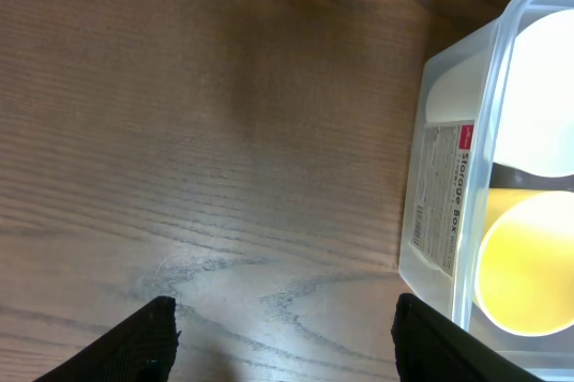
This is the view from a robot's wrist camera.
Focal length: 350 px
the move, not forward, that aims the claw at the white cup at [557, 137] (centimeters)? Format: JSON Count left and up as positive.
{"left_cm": -14.6, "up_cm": 1.8}

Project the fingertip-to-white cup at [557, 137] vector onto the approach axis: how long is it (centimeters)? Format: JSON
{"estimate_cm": 10.3}

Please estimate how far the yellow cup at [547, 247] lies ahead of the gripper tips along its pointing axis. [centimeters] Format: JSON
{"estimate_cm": 9.8}

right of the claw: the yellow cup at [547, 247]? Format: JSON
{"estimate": true}

